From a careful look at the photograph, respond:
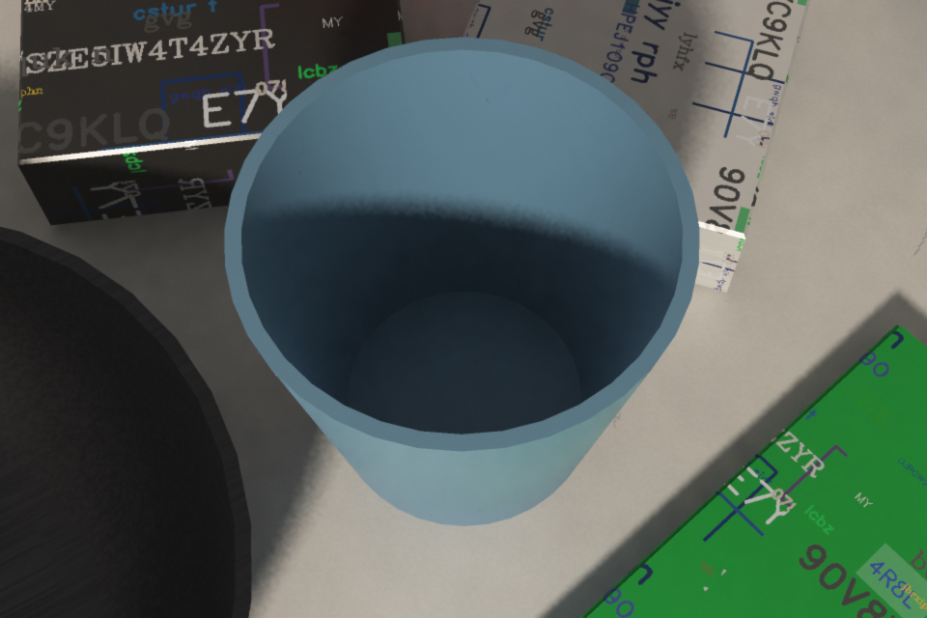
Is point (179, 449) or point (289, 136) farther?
point (179, 449)

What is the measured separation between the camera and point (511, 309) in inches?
12.60

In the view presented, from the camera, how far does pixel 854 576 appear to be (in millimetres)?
285

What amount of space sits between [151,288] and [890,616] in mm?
182

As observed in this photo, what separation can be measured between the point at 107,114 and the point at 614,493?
0.144 metres

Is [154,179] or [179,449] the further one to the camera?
[154,179]

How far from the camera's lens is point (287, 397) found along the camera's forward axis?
1.033 ft

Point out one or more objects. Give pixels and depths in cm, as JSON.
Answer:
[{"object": "cup", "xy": [462, 266], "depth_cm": 31.5}]

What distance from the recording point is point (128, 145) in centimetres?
31.2

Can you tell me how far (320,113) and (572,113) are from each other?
0.048 meters

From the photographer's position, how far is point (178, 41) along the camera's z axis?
32.5 cm

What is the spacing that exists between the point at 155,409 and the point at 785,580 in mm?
135

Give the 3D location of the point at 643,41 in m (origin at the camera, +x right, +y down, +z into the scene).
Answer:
(0.043, -0.064, 0.326)

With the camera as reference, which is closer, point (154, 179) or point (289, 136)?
point (289, 136)

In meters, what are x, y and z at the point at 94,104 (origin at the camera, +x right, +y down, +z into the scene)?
(-0.085, -0.047, 0.317)

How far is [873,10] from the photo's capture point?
364 millimetres

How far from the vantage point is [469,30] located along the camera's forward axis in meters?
0.328

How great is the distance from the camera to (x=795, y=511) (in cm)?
29.1
